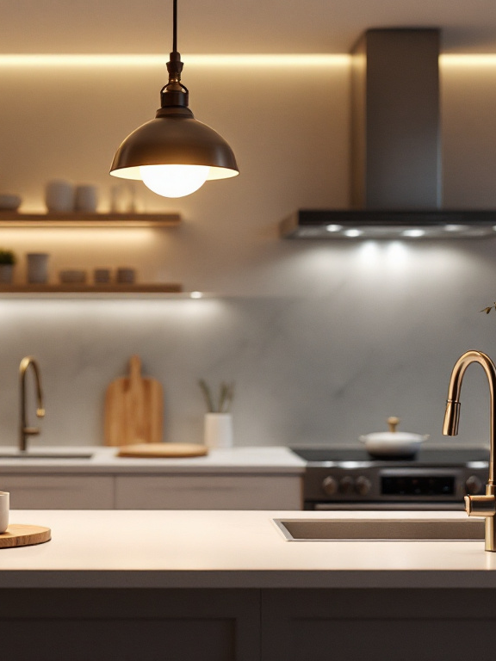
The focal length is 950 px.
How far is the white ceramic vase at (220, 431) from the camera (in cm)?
439.8
